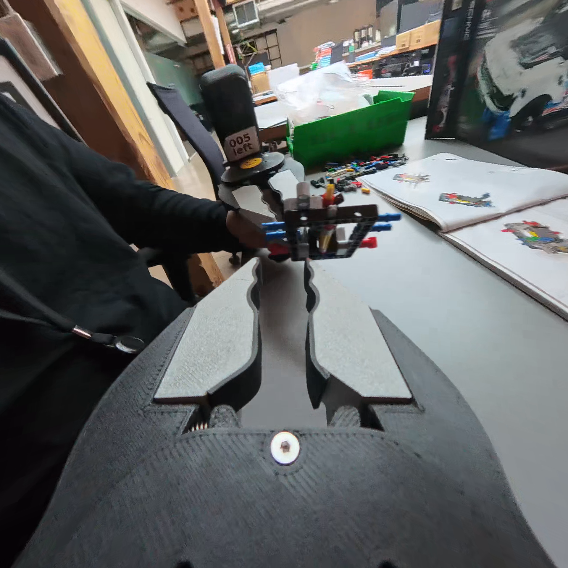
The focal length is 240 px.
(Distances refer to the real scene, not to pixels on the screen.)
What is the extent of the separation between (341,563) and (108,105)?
106.3 centimetres

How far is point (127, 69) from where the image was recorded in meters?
3.62

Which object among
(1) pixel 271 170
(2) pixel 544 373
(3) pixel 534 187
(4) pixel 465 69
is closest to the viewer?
(2) pixel 544 373

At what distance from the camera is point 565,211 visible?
284 millimetres

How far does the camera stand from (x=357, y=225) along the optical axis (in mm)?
157

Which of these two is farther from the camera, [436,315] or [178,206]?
[178,206]

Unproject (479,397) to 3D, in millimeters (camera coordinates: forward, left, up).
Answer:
(169, -138, -81)

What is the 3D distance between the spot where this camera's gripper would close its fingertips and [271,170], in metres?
0.14

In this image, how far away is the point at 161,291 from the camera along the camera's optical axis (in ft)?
1.05

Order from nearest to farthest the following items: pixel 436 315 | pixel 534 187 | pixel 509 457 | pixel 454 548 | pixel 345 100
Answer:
pixel 454 548 → pixel 509 457 → pixel 436 315 → pixel 534 187 → pixel 345 100

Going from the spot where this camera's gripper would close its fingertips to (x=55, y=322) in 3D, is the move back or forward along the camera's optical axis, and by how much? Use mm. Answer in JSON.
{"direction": "forward", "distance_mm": 62}

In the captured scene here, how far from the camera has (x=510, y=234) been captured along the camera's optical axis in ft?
0.91

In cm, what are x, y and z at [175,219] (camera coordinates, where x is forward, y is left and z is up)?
(38.8, 17.7, 10.6)

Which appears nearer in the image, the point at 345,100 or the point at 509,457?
the point at 509,457

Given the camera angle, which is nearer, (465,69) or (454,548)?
(454,548)

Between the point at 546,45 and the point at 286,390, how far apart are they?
0.58 meters

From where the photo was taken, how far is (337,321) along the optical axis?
88mm

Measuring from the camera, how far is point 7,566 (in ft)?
0.60

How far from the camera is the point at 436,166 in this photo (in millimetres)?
464

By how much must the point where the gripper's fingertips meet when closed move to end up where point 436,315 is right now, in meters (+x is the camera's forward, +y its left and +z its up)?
(0.073, -0.145, -0.044)

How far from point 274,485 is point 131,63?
5702 millimetres

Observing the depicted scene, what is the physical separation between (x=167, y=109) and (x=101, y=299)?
1.16 m

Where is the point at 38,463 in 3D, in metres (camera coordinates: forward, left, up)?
(0.186, 0.193, -0.141)

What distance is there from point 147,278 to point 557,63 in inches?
24.91

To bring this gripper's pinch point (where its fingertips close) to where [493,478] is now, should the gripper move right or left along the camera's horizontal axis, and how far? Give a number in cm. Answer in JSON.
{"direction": "right", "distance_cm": 4.3}

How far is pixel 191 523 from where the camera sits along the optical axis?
4.0cm

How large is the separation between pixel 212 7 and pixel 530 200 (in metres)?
7.11
